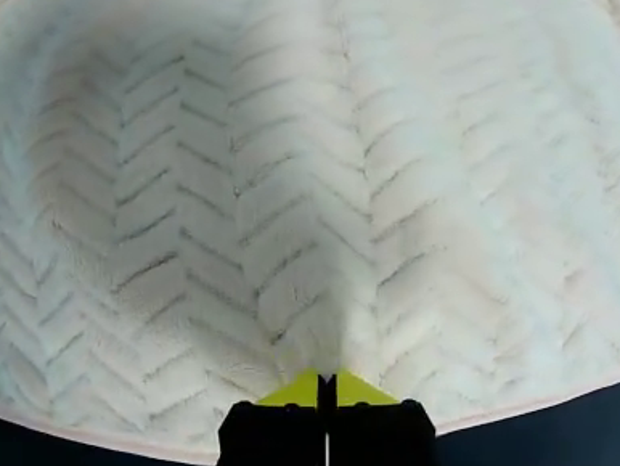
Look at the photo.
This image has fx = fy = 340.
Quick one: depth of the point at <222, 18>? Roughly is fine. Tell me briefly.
Roughly 5 in.

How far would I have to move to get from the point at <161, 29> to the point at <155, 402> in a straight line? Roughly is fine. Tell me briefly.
Close to 6 in.

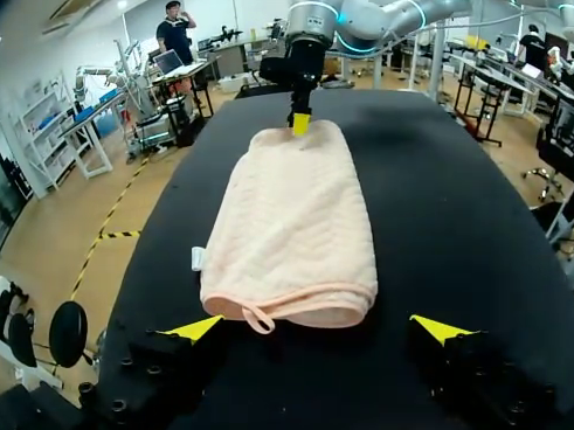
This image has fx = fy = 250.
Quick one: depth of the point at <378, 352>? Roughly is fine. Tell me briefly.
Roughly 8 in.

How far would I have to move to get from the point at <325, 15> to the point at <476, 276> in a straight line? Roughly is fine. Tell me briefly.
Close to 19 in.

